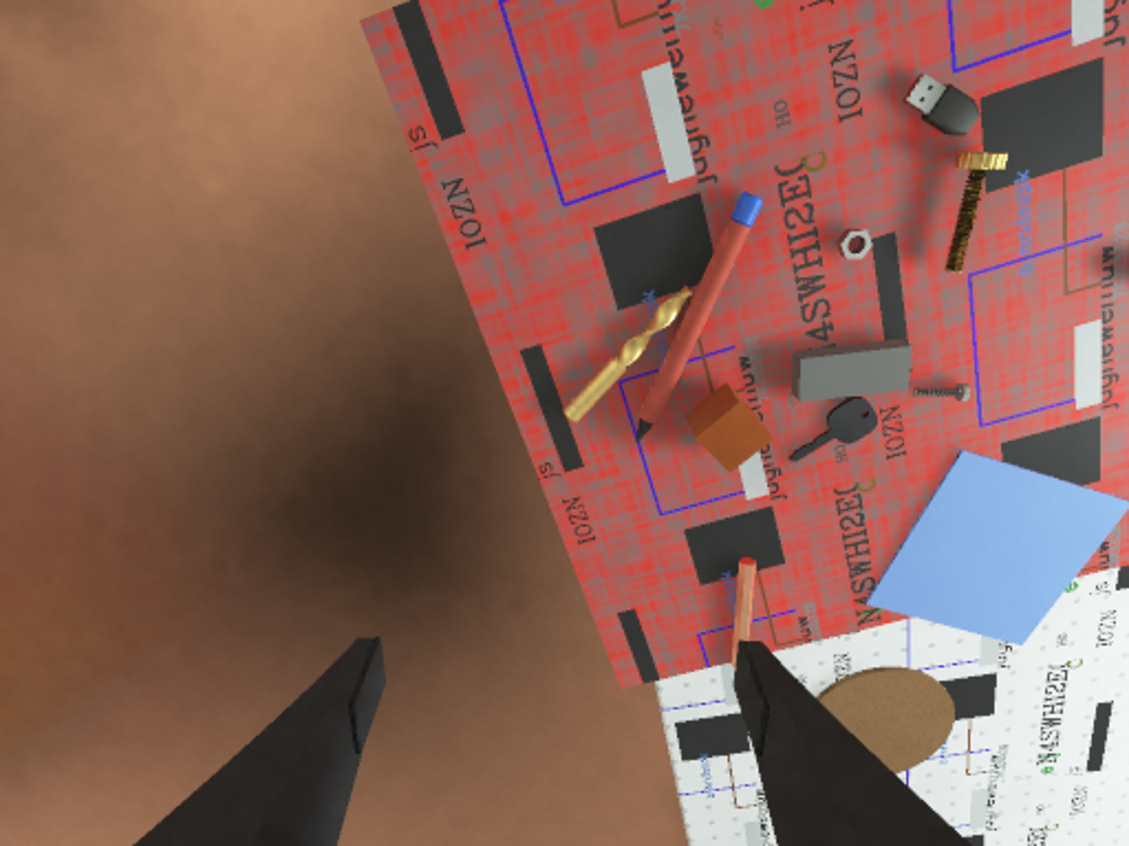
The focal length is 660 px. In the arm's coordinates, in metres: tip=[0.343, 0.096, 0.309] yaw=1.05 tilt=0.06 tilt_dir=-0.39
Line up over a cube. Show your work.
Cube: at (728, 428)
Spot straight below the gripper: (560, 320)
Error right in the image ≈ 0.082 m
Error up in the image ≈ -0.047 m
Image right, in the arm's axes = (cos(yaw), sin(yaw)) = (cos(1.05), sin(1.05)) = (0.498, 0.867)
Image up, in the arm's axes = (-sin(yaw), cos(yaw)) = (-0.867, 0.498)
Move = error right × image right + error up × image up = 0.082 × (0.498, 0.867) + (-0.047) × (-0.867, 0.498) = (0.082, 0.048) m
New position = tip + move = (0.343, 0.096) + (0.082, 0.048) = (0.425, 0.144) m
Distance to move = √(0.082² + 0.048²) = 0.095 m
Already lined up (within 0.02 m)? 0.095 ≥ 0.02, so no
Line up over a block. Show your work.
Block: at (850, 371)
Spot straight below the gripper: (560, 320)
Error right in the image ≈ 0.144 m
Error up in the image ≈ -0.022 m
Image right, in the arm's axes = (cos(yaw), sin(yaw)) = (cos(1.05), sin(1.05)) = (0.498, 0.867)
Image up, in the arm's axes = (-sin(yaw), cos(yaw)) = (-0.867, 0.498)
Move = error right × image right + error up × image up = 0.144 × (0.498, 0.867) + (-0.022) × (-0.867, 0.498) = (0.091, 0.114) m
New position = tip + move = (0.343, 0.096) + (0.091, 0.114) = (0.434, 0.210) m
Distance to move = √(0.091² + 0.114²) = 0.146 m
Already lined up (within 0.02 m)? 0.146 ≥ 0.02, so no
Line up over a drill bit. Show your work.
Drill bit: at (625, 358)
Spot straight below the gripper: (560, 320)
Error right in the image ≈ 0.032 m
Error up in the image ≈ -0.017 m
Image right, in the arm's axes = (cos(yaw), sin(yaw)) = (cos(1.05), sin(1.05)) = (0.498, 0.867)
Image up, in the arm's axes = (-sin(yaw), cos(yaw)) = (-0.867, 0.498)
Move = error right × image right + error up × image up = 0.032 × (0.498, 0.867) + (-0.017) × (-0.867, 0.498) = (0.031, 0.019) m
New position = tip + move = (0.343, 0.096) + (0.031, 0.019) = (0.374, 0.115) m
Distance to move = √(0.031² + 0.019²) = 0.036 m
Already lined up (within 0.02 m)? 0.036 ≥ 0.02, so no
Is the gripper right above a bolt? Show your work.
Bolt: at (971, 201)
Spot straight below the gripper: (560, 320)
Error right in the image ≈ 0.184 m
Error up in the image ≈ 0.058 m
Image right, in the arm's axes = (cos(yaw), sin(yaw)) = (cos(1.05), sin(1.05)) = (0.498, 0.867)
Image up, in the arm's axes = (-sin(yaw), cos(yaw)) = (-0.867, 0.498)
Move = error right × image right + error up × image up = 0.184 × (0.498, 0.867) + 0.058 × (-0.867, 0.498) = (0.041, 0.188) m
New position = tip + move = (0.343, 0.096) + (0.041, 0.188) = (0.384, 0.284) m
Distance to move = √(0.041² + 0.188²) = 0.192 m
Lined up (within 0.02 m)? 0.192 ≥ 0.02, so no
